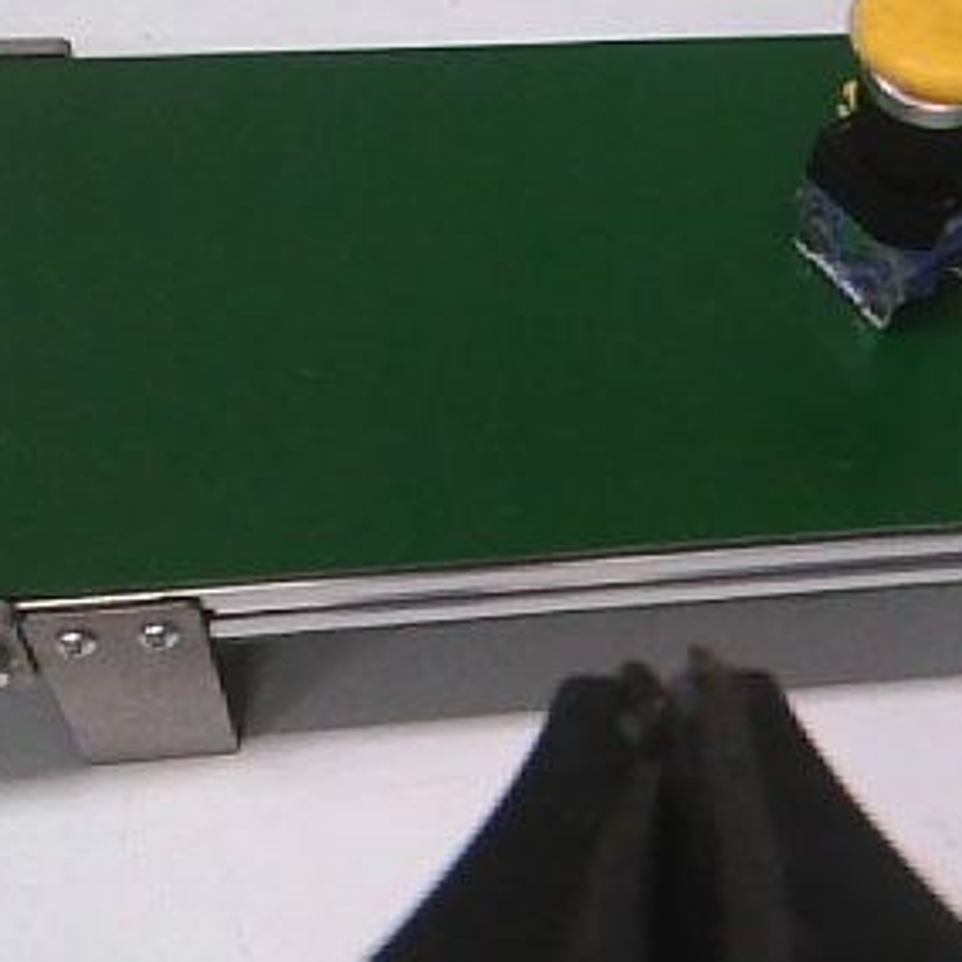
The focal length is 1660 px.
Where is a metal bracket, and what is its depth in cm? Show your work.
Location: (130, 665)
Endpoints: (50, 687), (216, 672)
Size in the image = sqrt((216 - 50)^2 + (687 - 672)^2) = 167 px
Physical size ≈ 3.2 cm
Distance = focal length * physical size / size in the image = 1660 * 3.2 / 167 = 31.8 cm
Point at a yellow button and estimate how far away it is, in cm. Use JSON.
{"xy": [943, 28], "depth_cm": 31.8}
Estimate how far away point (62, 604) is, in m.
0.320
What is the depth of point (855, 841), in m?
0.091
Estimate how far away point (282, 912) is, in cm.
35.7
